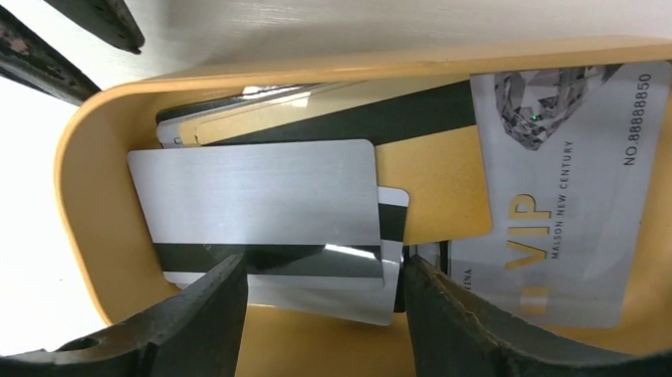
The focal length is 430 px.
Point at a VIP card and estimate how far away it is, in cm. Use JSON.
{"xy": [565, 173], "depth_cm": 12.3}
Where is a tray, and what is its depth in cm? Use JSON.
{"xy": [99, 143], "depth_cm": 12.8}
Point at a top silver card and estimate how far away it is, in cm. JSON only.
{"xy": [258, 187], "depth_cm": 14.1}
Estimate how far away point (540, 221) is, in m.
0.13
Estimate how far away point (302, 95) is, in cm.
12.6
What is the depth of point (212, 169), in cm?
14.1
